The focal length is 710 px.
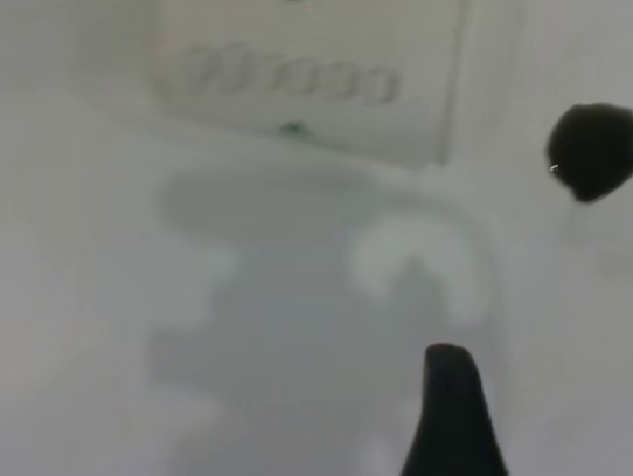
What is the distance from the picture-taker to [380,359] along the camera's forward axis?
34.3 centimetres

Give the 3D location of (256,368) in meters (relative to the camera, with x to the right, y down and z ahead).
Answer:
(-0.028, 0.062, 0.340)

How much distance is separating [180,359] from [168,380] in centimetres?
1.1

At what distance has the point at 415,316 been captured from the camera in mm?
344

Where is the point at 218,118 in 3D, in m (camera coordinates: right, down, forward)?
(-0.046, -0.056, 0.340)

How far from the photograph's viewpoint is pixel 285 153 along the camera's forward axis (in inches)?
13.48

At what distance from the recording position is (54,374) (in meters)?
0.34

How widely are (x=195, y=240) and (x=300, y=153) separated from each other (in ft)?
0.21

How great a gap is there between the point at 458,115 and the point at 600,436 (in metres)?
0.17

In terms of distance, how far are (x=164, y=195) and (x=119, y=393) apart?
94 millimetres

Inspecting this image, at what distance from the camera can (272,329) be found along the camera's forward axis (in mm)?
341

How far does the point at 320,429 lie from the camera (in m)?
0.34

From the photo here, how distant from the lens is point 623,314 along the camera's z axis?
1.145 feet

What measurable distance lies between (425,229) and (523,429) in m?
0.11

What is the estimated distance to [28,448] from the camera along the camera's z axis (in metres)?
0.34

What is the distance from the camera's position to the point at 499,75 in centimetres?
34.7

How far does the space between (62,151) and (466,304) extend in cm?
20.4

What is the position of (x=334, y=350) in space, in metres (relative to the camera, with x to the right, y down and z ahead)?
(0.009, 0.054, 0.342)
